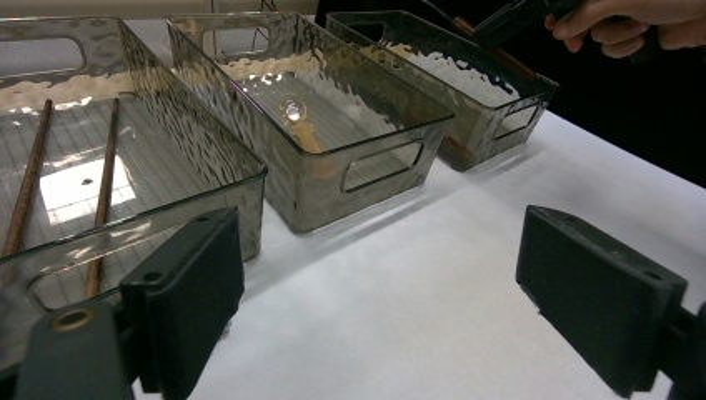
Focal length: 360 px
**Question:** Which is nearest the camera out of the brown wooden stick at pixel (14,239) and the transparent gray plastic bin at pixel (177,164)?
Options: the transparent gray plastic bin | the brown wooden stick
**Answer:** the brown wooden stick

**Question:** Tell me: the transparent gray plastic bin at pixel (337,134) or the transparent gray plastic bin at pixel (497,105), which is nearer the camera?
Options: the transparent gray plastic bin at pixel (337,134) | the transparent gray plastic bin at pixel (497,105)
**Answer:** the transparent gray plastic bin at pixel (337,134)

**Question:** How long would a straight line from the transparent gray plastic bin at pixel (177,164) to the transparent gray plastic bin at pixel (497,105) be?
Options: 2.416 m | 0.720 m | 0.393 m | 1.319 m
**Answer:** 0.393 m

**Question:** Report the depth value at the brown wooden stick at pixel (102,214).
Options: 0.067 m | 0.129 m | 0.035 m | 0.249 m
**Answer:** 0.249 m

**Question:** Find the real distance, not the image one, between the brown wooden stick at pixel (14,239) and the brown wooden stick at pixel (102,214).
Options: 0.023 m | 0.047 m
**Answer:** 0.047 m

